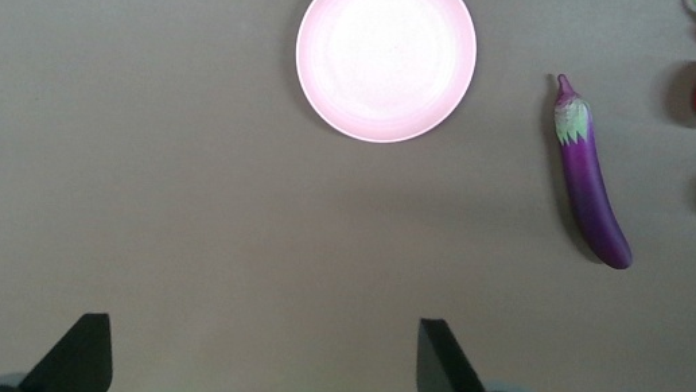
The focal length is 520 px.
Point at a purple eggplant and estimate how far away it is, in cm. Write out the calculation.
Location: (584, 185)
Edge pixels: (557, 78), (611, 266)
Size in pixels = sqrt((611 - 557)**2 + (266 - 78)**2) = 196 px
True size ~ 24.2 cm
Distance from the camera = focal length * true size / size in pixels = 520 * 24.2 / 196 = 64.2 cm
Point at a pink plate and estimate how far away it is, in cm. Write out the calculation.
Location: (388, 37)
Edge pixels: (296, 51), (475, 51)
Size in pixels = 475 - 296 = 179 px
True size ~ 19.8 cm
Distance from the camera = focal length * true size / size in pixels = 520 * 19.8 / 179 = 57.5 cm
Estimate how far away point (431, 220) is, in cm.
64.5
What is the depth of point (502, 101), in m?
0.609
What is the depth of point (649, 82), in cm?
59.7
